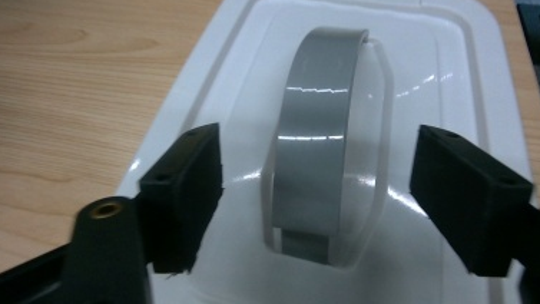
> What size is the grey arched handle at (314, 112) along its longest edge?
9.8 cm
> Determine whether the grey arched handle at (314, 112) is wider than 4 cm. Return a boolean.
false
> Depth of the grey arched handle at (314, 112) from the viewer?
11.3 cm
